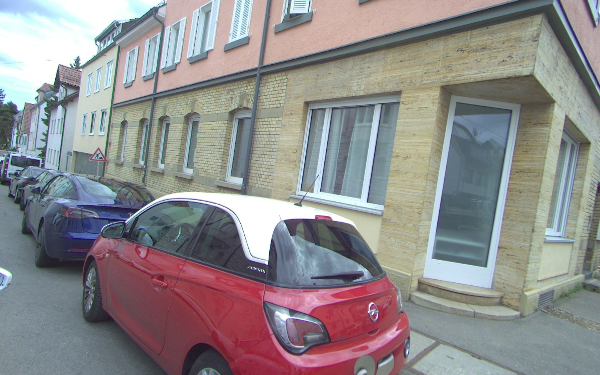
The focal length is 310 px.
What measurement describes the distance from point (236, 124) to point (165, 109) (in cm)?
469

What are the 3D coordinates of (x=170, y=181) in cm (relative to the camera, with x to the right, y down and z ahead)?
(-475, -50, 1115)

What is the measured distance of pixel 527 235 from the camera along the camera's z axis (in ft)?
15.3

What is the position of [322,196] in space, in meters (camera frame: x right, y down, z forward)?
(0.44, 0.02, 6.39)

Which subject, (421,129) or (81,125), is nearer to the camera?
(421,129)

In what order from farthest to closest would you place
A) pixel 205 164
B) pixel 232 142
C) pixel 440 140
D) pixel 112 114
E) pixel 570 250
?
pixel 112 114, pixel 205 164, pixel 232 142, pixel 570 250, pixel 440 140

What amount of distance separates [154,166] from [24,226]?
5.96 meters

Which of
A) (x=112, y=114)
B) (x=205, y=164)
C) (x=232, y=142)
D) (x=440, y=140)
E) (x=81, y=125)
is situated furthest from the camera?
(x=81, y=125)

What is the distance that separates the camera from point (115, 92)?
56.0 feet

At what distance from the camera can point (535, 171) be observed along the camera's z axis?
4.65 m

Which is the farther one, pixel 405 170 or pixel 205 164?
pixel 205 164

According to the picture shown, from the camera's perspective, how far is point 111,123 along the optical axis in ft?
56.1

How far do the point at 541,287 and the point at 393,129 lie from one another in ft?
11.8

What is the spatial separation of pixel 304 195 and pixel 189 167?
6.00 m

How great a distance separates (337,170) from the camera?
21.2 ft

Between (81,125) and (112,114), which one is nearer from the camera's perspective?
(112,114)

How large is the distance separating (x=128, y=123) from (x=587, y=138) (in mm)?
16750

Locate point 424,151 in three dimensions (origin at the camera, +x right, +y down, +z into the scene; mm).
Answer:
(1892, -654, 4729)

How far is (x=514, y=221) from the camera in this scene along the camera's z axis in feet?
15.9

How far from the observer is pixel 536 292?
4.93 meters

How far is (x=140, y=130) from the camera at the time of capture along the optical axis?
46.0 feet

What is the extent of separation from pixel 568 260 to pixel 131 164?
15726mm

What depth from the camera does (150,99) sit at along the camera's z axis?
1297cm
